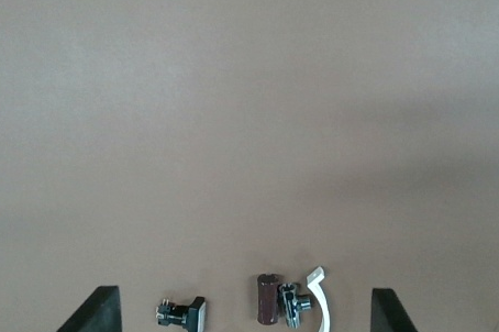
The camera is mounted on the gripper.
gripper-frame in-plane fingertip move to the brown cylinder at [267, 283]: 0.003 metres right, 0.147 metres down.
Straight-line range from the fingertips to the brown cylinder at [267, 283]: 0.414 metres.
